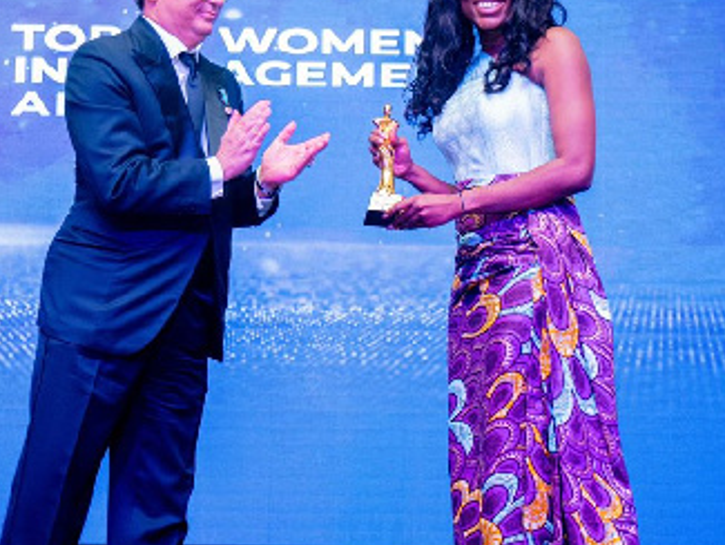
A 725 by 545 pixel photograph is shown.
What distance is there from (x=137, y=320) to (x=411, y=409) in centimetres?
196

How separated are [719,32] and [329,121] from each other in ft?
3.93

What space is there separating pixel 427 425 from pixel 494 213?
1.77 meters

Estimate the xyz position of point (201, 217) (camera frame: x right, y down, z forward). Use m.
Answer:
(-0.28, -0.10, 2.52)

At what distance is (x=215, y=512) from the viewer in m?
4.28

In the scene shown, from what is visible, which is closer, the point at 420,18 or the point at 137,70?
the point at 137,70

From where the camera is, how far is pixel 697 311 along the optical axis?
14.2 feet

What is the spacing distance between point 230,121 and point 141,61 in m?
0.19

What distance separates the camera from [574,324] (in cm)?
262

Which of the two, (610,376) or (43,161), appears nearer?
(610,376)

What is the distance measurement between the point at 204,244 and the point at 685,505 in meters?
2.27

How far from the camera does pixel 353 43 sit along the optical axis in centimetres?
434

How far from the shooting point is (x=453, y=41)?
9.01ft

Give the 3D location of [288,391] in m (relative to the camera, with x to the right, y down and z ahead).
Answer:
(-0.22, 0.35, 4.31)

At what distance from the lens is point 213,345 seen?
2616mm

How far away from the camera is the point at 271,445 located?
430 centimetres

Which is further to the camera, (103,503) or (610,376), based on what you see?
(103,503)

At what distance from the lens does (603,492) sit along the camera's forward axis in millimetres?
2607

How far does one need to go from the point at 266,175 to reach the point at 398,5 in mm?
1974

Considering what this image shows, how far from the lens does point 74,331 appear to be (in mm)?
2442

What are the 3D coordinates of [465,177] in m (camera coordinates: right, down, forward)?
(0.19, -0.18, 2.72)
